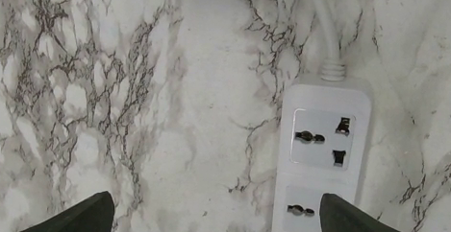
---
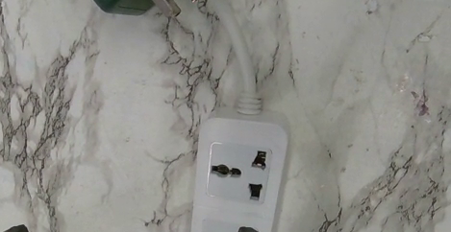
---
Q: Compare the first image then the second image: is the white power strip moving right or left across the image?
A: left
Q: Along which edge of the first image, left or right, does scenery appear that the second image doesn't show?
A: left
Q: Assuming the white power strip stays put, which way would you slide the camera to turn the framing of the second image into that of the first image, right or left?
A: left
